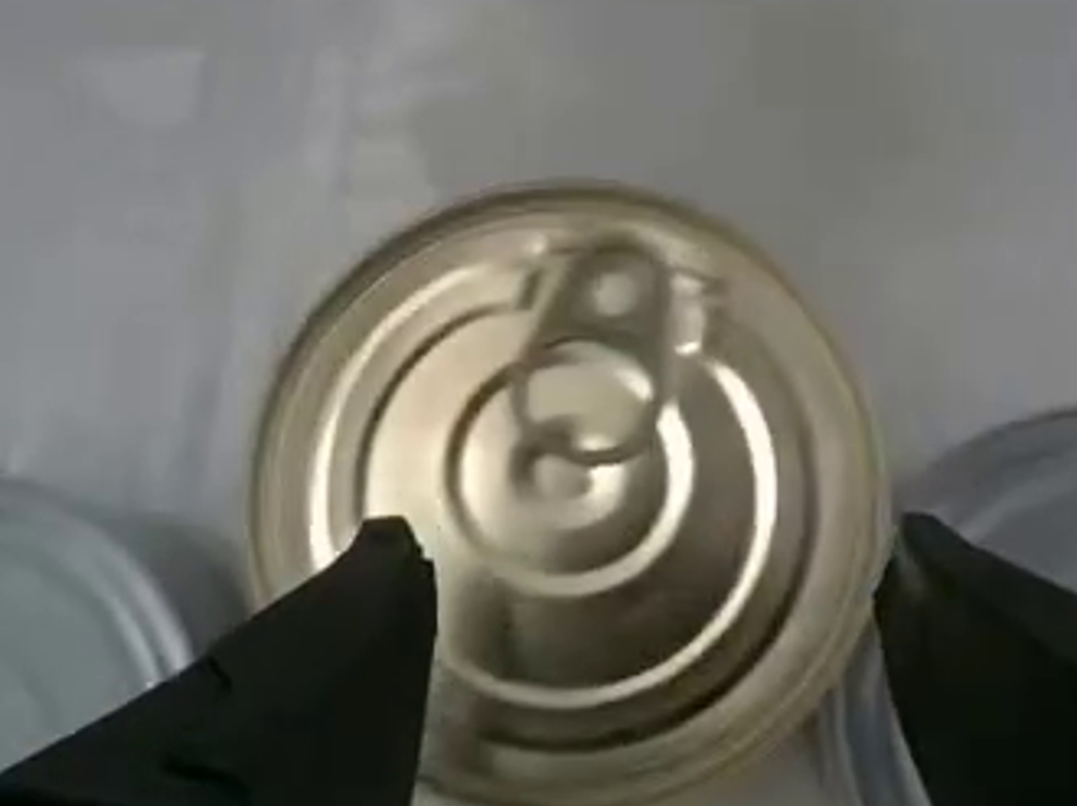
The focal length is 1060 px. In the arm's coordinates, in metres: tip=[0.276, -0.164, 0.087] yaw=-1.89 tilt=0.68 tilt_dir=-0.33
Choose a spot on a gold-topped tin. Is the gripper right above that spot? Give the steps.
Gold-topped tin: at (572, 487)
Going straight down, the gripper lands at: (626, 620)
Error right in the picture ~ -0.008 m
Error up in the picture ~ 0.018 m
Picture right, in the arm's axes = (cos(yaw), sin(yaw)) = (cos(-1.89), sin(-1.89)) = (-0.314, -0.949)
Picture up, in the arm's axes = (-sin(yaw), cos(yaw)) = (0.949, -0.314)
Move = error right * picture right + error up * picture up = -0.008 * (-0.314, -0.949) + 0.018 * (0.949, -0.314) = (0.020, 0.002) m
Goal = tip + move = (0.276, -0.164) + (0.020, 0.002) = (0.296, -0.162) m
Distance to move = sqrt(0.020**2 + 0.002**2) = 0.02010 m
Lined up (within 0.02 m)? 0.02010 >= 0.02, so no
